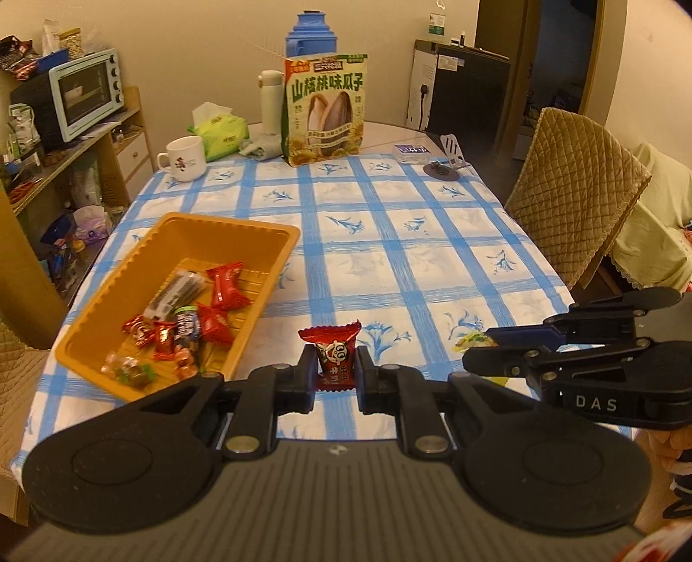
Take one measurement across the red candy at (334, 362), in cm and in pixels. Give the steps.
Physical span ≈ 3.0 cm
Edges: (329, 326), (338, 389)
Span in pixels = √((338 − 329)² + (389 − 326)²) = 64 px
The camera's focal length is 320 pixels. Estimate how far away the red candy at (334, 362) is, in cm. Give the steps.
Distance from the camera = focal length × physical span / span in pixels = 320 × 3.0 / 64 = 15.0 cm
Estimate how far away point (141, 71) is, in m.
1.009
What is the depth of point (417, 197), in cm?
60.4
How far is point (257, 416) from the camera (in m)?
0.071
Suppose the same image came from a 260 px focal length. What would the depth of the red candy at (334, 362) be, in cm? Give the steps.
Distance from the camera = focal length × physical span / span in pixels = 260 × 3.0 / 64 = 12.2 cm
